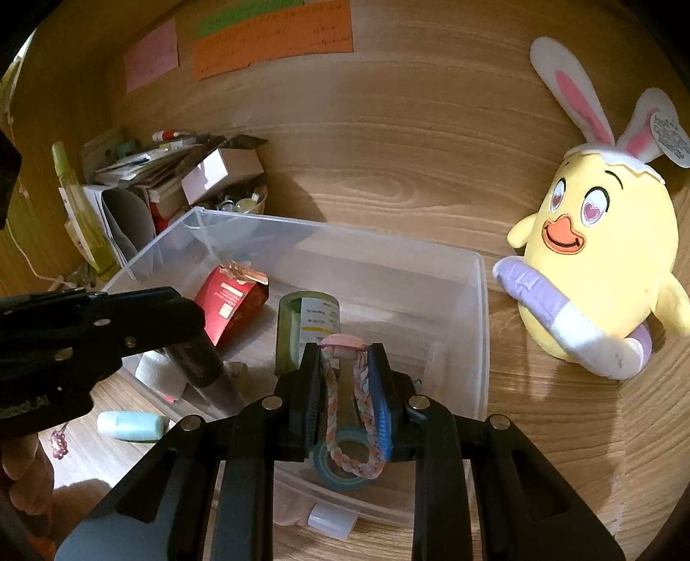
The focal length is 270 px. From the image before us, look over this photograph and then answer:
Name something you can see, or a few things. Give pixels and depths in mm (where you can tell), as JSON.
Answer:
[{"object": "green bottle", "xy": [302, 328], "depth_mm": 152}, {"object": "mint tube", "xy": [130, 425], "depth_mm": 134}, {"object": "braided pastel bracelet", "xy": [332, 397]}, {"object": "red packet", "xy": [229, 302], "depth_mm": 203}, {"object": "teal tape roll", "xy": [325, 471], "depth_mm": 119}, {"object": "yellow bunny-eared plush", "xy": [603, 268]}]

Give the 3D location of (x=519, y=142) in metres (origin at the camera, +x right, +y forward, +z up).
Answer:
(0.173, 0.185, 0.139)

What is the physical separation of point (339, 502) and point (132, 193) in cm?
33.1

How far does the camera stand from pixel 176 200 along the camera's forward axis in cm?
26.5

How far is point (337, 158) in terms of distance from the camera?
0.871 feet

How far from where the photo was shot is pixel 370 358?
0.361 ft

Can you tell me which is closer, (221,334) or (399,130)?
(221,334)

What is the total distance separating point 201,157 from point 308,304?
211mm

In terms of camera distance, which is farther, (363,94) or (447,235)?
(447,235)

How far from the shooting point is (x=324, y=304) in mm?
164

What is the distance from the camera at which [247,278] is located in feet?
0.704

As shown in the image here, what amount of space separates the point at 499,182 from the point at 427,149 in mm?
81

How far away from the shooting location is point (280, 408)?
0.077 metres

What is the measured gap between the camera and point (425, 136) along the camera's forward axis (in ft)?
0.723

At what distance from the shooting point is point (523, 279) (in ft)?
0.492

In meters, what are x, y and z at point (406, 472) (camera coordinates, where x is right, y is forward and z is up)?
(0.041, 0.130, -0.112)

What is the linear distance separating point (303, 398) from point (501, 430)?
65mm

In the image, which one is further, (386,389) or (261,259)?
(261,259)
